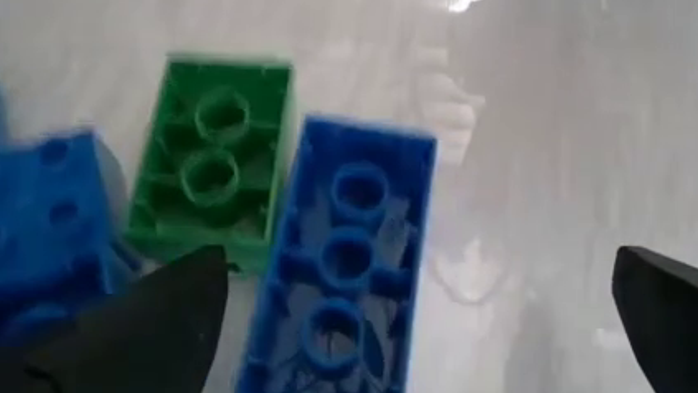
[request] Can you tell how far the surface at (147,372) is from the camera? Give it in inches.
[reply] 3.1
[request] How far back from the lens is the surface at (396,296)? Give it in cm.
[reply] 12.1
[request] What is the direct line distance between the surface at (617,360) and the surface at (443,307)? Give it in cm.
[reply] 4.3
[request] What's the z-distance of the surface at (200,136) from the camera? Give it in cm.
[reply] 12.6
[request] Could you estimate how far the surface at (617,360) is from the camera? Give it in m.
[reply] 0.127
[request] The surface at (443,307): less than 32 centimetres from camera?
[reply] yes
